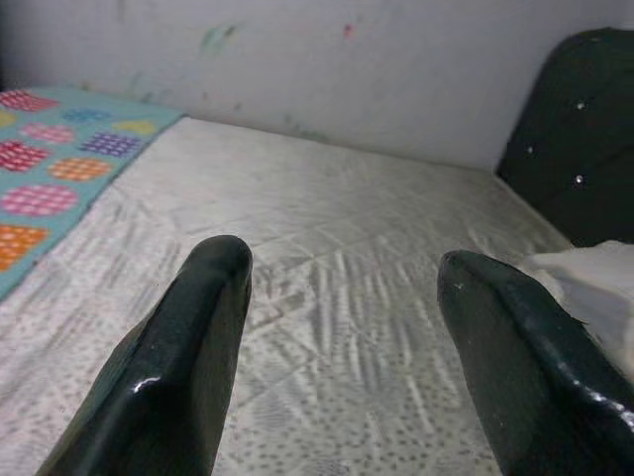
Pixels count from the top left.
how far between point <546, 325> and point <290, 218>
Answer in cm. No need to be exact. 89 cm
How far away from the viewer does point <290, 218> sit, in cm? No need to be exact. 95 cm
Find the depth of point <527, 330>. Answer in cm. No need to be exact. 7 cm
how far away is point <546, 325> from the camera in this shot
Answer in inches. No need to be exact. 3 in
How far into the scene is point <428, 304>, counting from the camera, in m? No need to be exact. 0.78 m
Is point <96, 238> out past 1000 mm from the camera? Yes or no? no
